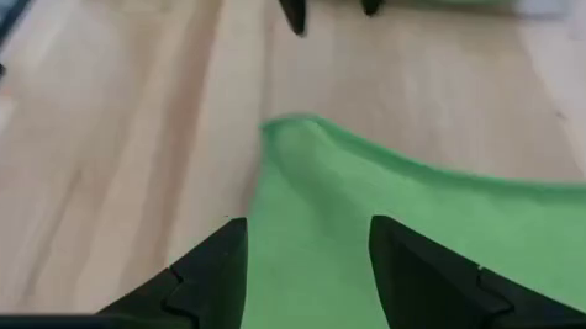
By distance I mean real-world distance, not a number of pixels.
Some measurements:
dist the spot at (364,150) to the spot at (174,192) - 0.12 meters
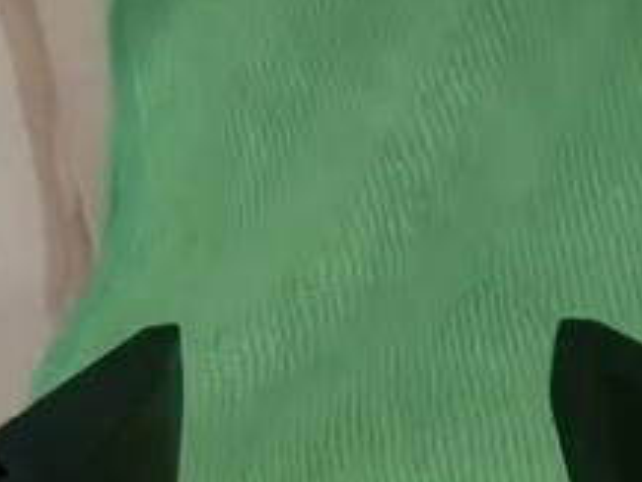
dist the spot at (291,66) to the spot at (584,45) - 0.07 meters
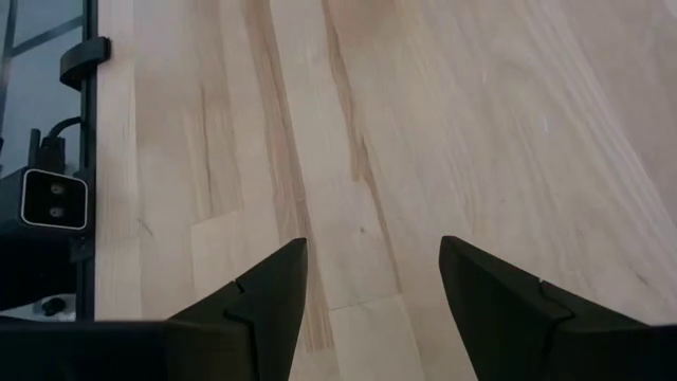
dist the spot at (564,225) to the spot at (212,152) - 0.24 meters
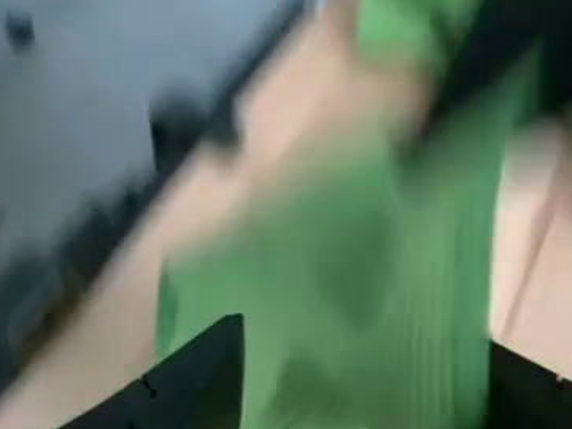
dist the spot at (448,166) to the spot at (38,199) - 1.18 meters
